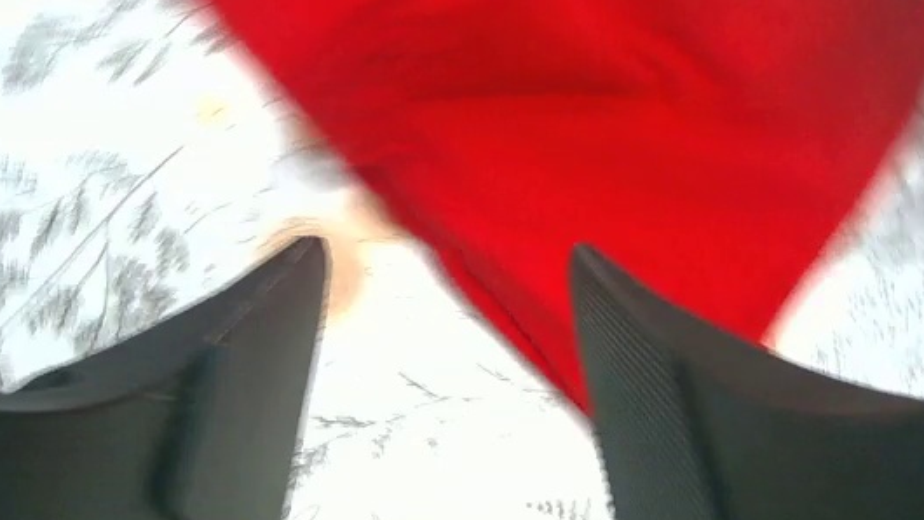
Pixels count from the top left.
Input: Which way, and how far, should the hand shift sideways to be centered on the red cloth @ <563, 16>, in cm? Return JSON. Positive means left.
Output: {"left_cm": -4.5}
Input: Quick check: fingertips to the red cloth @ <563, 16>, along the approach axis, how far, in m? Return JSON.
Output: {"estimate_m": 0.133}
